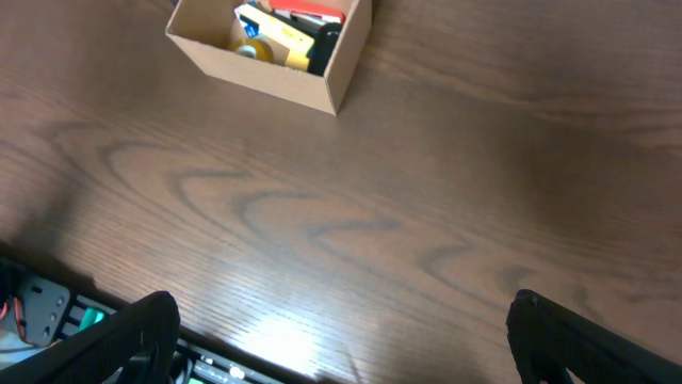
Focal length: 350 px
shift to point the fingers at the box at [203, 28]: 17 centimeters left, 8 centimeters up
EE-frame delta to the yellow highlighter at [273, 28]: 8 centimeters left, 8 centimeters up, 41 centimeters forward
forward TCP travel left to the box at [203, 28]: 40 centimeters
